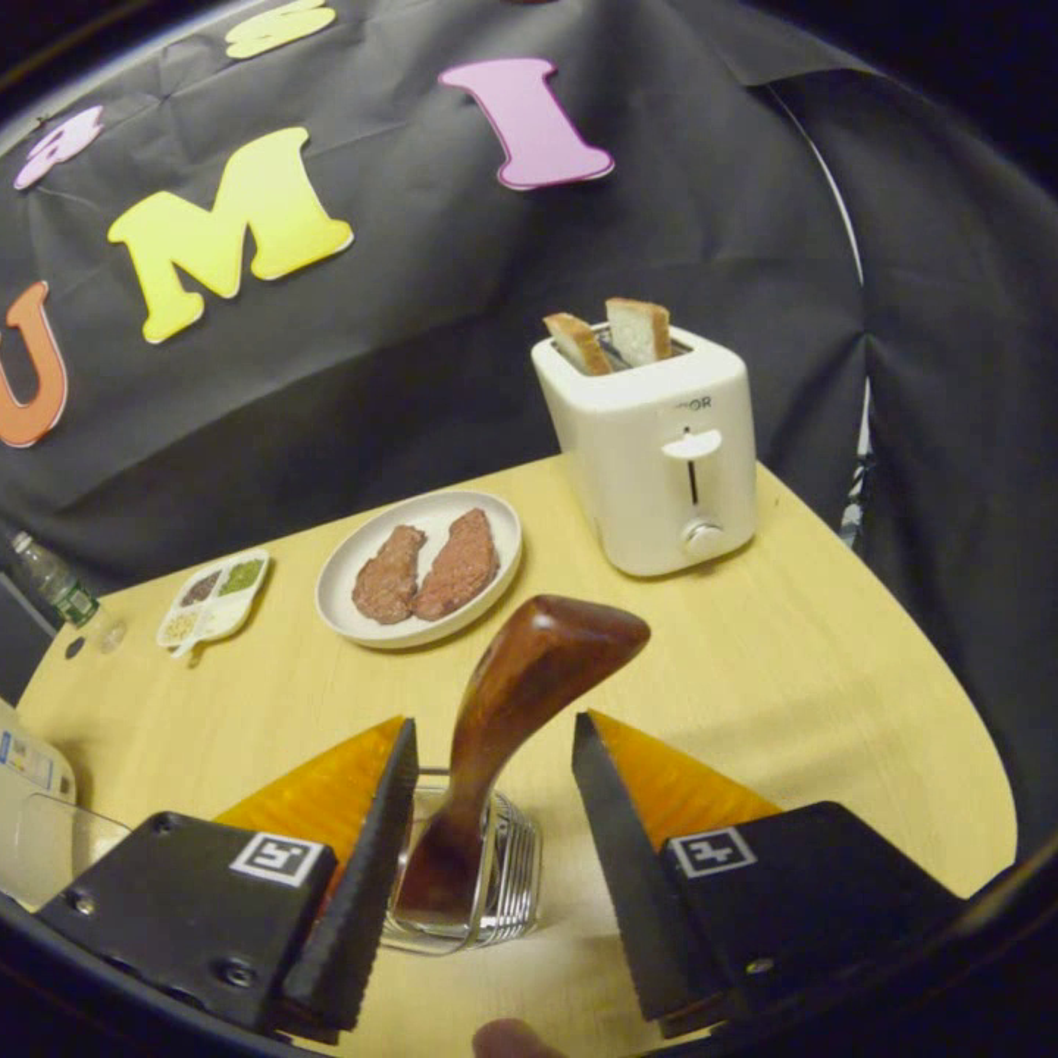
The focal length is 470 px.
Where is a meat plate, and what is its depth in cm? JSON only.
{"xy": [426, 512], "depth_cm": 50.0}
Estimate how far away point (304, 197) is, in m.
0.455
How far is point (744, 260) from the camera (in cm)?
49.0
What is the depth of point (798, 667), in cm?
22.2
